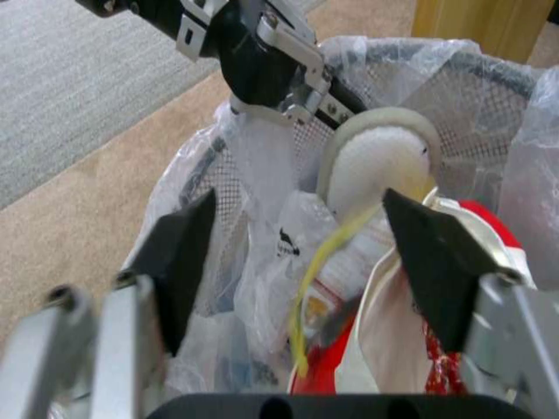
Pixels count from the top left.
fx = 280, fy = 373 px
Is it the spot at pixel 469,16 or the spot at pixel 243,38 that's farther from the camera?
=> The spot at pixel 469,16
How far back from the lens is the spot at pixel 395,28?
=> 77.7 centimeters
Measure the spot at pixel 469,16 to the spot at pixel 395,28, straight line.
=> 55.7 centimeters
